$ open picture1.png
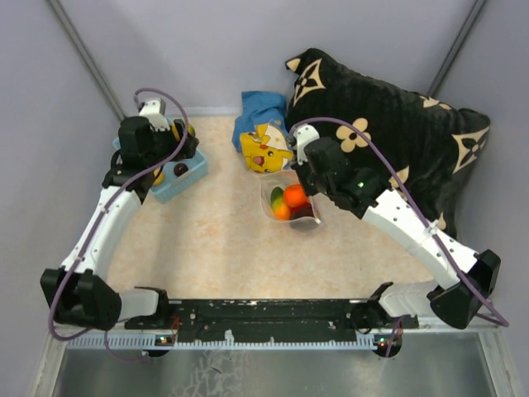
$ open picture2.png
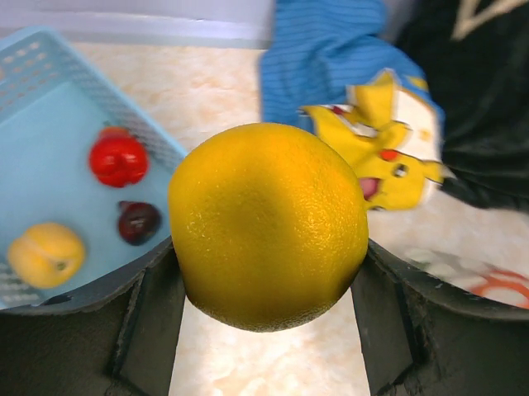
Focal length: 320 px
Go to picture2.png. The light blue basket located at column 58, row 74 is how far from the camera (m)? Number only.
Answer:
0.392
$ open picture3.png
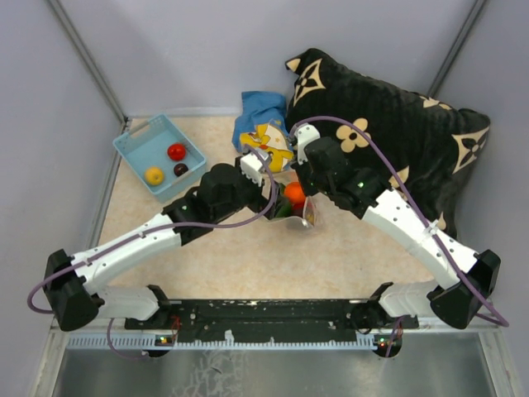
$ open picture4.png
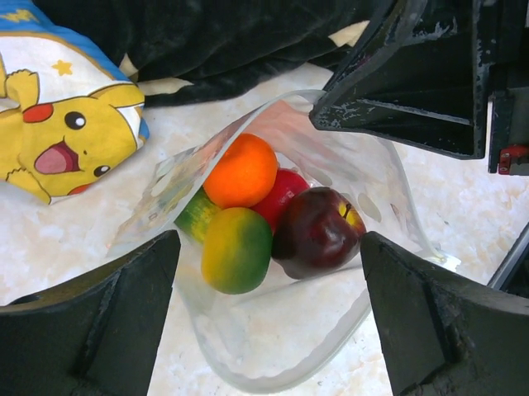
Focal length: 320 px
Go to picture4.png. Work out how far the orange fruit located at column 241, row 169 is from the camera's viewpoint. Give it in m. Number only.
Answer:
0.277
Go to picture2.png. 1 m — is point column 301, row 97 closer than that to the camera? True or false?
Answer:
True
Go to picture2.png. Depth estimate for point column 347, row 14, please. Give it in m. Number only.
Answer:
0.457
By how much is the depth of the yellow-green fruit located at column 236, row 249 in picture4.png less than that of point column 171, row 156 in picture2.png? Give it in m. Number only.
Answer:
0.100
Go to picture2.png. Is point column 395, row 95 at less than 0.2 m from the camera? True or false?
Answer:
False
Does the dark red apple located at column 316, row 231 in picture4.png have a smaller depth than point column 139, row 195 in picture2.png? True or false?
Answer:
True
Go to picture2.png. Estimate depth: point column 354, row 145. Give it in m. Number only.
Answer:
0.387
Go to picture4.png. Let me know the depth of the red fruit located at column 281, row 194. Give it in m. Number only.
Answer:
0.301
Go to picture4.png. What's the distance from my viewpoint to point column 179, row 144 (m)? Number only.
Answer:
0.419
